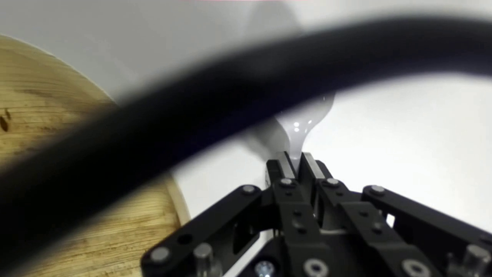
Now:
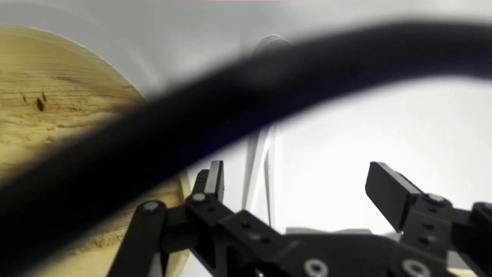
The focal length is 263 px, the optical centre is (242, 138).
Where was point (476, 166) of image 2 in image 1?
out of view
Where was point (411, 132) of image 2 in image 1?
[451, 148]
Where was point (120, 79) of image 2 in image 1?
[98, 93]
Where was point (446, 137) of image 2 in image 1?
out of view
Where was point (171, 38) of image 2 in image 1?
[162, 40]
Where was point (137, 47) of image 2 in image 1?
[120, 52]
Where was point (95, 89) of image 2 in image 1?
[70, 104]
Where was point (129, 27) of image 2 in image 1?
[109, 27]
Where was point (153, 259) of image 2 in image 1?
on the gripper
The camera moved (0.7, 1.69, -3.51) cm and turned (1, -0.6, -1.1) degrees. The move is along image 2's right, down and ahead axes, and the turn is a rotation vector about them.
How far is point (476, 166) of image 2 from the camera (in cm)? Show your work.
Match in image 1: out of view, so can't triangulate
Depth ≈ 21.5 cm
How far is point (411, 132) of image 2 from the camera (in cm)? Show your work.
Match in image 1: (451, 148)
Lens distortion: small
Corrected for the turn = (451, 148) rotated by (-1, 0.6, 1.1) degrees = (455, 157)
Disparity in x = 455 − 411 = 44 px
Pixels from centre = 455 − 242 = 213 px
Depth = (focal length × move right − pixels from centre × move ahead) ÷ disparity = (263 × 0.7 − 213 × (-3.51)) ÷ 44 = (184.1 − (-747.63)) ÷ 44 = 931.73 ÷ 44 = 21.2 cm
